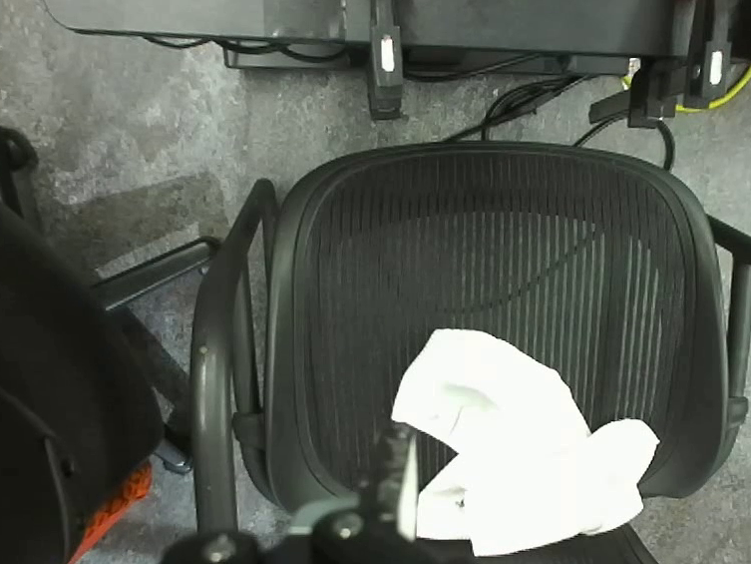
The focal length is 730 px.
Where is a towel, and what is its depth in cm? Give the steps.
Location: (533, 487)
Edges: (392, 417), (638, 492)
Size in pixels = √((638 - 392)² + (492 - 417)²) = 257 px
Physical size ≈ 30.2 cm
Depth = focal length · physical size / size in pixels = 730 · 30.2 / 257 = 85.8 cm
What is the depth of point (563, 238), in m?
0.815
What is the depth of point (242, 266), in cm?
72.7
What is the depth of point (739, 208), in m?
1.279
